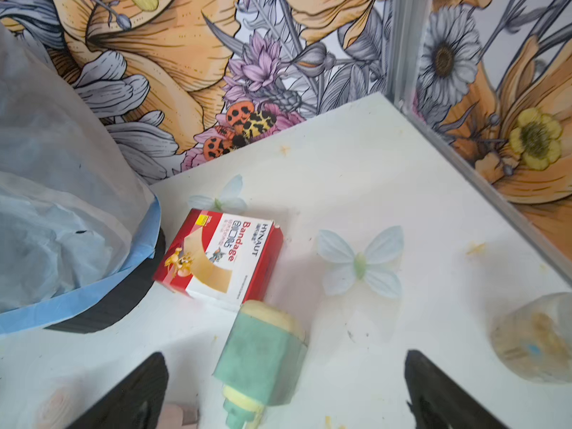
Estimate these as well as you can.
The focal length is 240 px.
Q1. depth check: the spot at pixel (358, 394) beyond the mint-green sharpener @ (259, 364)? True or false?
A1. true

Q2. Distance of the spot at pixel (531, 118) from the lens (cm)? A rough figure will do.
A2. Somewhere near 28 cm.

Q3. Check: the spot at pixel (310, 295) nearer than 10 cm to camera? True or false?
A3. false

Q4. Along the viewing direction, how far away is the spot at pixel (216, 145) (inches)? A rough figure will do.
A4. Roughly 18 in.

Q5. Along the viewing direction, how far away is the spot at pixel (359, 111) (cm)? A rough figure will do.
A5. It's about 43 cm away.

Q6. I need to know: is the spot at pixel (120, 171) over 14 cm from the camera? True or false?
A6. true

